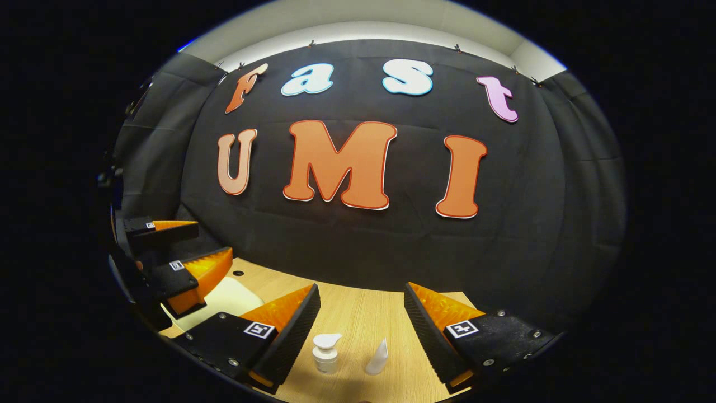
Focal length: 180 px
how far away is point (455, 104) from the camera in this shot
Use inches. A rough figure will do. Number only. 18
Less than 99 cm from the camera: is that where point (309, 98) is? yes
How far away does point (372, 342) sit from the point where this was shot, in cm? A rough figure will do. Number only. 36
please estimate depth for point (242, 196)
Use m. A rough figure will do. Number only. 0.62
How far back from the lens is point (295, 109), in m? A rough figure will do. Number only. 0.55
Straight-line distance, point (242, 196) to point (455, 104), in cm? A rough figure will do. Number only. 89
